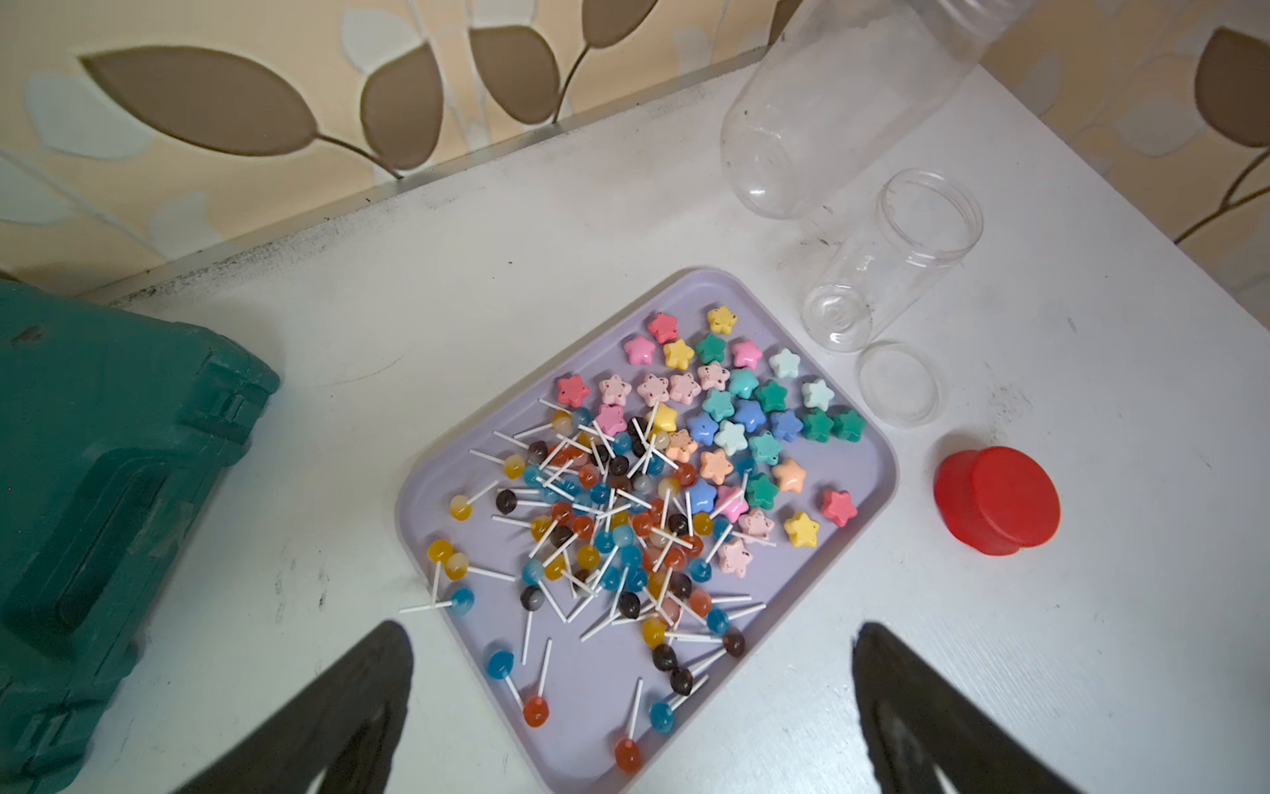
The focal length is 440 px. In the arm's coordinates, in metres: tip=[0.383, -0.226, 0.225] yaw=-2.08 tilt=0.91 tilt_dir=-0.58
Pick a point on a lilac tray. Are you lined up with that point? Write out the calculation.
Lilac tray: at (597, 668)
Where the gripper would land if it went straight down: (604, 626)
Error right in the image ~ -0.004 m
Error up in the image ~ -0.022 m
Image right, in the arm's axes = (cos(yaw), sin(yaw)) = (cos(-2.08), sin(-2.08)) = (-0.487, -0.873)
Image up, in the arm's axes = (-sin(yaw), cos(yaw)) = (0.873, -0.487)
Move = error right * image right + error up * image up = -0.004 * (-0.487, -0.873) + (-0.022) * (0.873, -0.487) = (-0.017, 0.014) m
Target = tip + move = (0.383, -0.226) + (-0.017, 0.014) = (0.366, -0.212) m
Distance to move = sqrt((-0.017)**2 + 0.014**2) = 0.022 m
Lined up (within 0.02 m)? 0.022 >= 0.02, so no
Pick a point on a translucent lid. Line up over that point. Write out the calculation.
Translucent lid: at (901, 382)
Where the gripper would land if it went straight down: (604, 626)
Error right in the image ~ 0.237 m
Error up in the image ~ 0.166 m
Image right, in the arm's axes = (cos(yaw), sin(yaw)) = (cos(-2.08), sin(-2.08)) = (-0.487, -0.873)
Image up, in the arm's axes = (-sin(yaw), cos(yaw)) = (0.873, -0.487)
Move = error right * image right + error up * image up = 0.237 * (-0.487, -0.873) + 0.166 * (0.873, -0.487) = (0.029, -0.288) m
Target = tip + move = (0.383, -0.226) + (0.029, -0.288) = (0.412, -0.514) m
Distance to move = sqrt(0.029**2 + (-0.288)**2) = 0.289 m
Lined up to begin with (within 0.02 m)? 0.289 >= 0.02, so no
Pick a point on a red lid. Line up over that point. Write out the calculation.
Red lid: at (1012, 489)
Where the gripper would land if it went straight down: (604, 626)
Error right in the image ~ 0.277 m
Error up in the image ~ 0.078 m
Image right, in the arm's axes = (cos(yaw), sin(yaw)) = (cos(-2.08), sin(-2.08)) = (-0.487, -0.873)
Image up, in the arm's axes = (-sin(yaw), cos(yaw)) = (0.873, -0.487)
Move = error right * image right + error up * image up = 0.277 * (-0.487, -0.873) + 0.078 * (0.873, -0.487) = (-0.067, -0.280) m
Target = tip + move = (0.383, -0.226) + (-0.067, -0.280) = (0.316, -0.506) m
Distance to move = sqrt((-0.067)**2 + (-0.280)**2) = 0.288 m
Lined up to begin with (within 0.02 m)? 0.288 >= 0.02, so no
